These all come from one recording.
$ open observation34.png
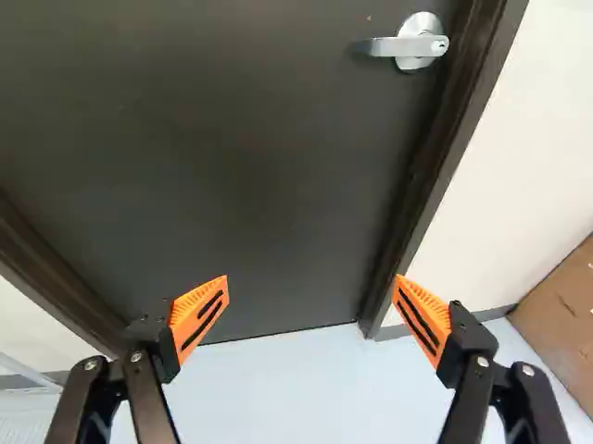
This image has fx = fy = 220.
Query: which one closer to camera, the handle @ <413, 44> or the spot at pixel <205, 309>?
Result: the spot at pixel <205, 309>
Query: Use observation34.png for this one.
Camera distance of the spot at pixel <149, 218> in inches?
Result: approx. 20.9 in
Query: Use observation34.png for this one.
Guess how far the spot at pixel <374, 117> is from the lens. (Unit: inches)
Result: approx. 17.9 in
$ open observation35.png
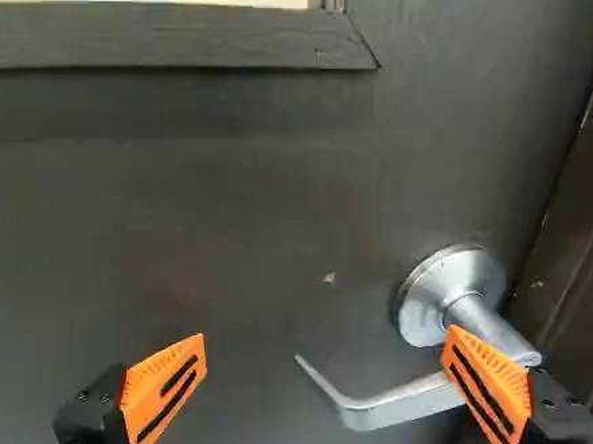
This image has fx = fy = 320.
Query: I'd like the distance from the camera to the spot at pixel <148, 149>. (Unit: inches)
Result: approx. 5.9 in
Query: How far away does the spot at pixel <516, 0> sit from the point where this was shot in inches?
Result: approx. 6.3 in
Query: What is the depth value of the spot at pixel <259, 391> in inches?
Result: approx. 8.7 in
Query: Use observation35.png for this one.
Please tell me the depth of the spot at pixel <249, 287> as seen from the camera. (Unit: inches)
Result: approx. 7.3 in
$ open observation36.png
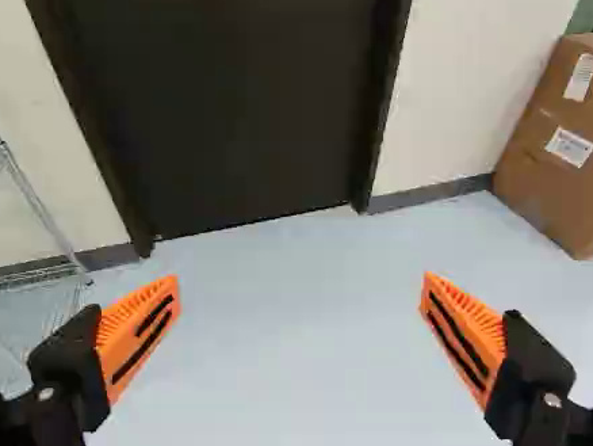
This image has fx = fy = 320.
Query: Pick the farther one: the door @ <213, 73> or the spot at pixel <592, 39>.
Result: the spot at pixel <592, 39>
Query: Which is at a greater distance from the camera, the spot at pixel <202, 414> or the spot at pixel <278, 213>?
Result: the spot at pixel <278, 213>
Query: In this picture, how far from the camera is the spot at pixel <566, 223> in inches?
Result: approx. 51.7 in
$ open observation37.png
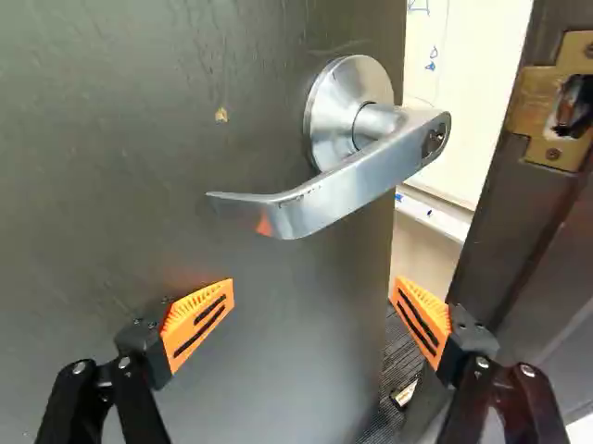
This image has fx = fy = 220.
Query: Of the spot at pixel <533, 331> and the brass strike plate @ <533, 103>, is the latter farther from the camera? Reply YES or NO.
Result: NO
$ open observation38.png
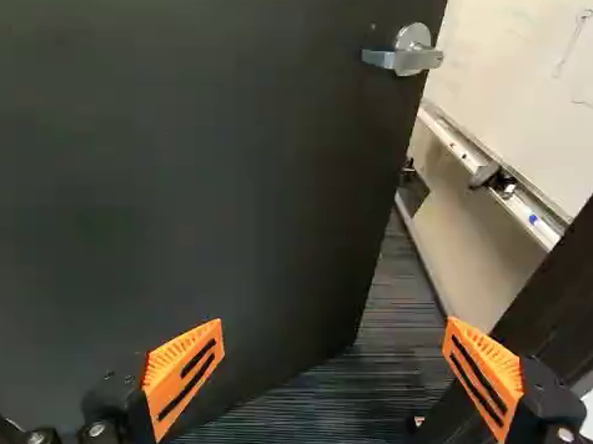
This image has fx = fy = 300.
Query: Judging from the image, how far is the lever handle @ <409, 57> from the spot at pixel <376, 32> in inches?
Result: approx. 2.6 in
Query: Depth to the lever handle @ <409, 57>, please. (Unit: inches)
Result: approx. 19.3 in
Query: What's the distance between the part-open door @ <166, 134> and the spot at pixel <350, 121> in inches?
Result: approx. 12.2 in
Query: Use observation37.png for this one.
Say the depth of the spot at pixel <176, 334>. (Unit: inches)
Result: approx. 4.8 in
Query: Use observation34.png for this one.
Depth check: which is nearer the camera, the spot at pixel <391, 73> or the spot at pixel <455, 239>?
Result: the spot at pixel <391, 73>
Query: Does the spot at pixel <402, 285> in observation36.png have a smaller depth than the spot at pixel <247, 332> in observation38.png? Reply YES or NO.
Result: NO
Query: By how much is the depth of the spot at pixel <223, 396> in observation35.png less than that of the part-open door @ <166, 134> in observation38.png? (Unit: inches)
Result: 9.0 in
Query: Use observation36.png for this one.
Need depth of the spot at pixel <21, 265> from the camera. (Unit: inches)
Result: approx. 44.9 in
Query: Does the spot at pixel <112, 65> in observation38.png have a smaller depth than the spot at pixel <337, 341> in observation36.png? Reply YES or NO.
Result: YES
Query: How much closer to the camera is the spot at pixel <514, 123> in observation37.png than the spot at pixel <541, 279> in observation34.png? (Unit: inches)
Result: 29.6 in
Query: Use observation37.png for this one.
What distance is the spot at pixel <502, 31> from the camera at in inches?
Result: approx. 14.2 in
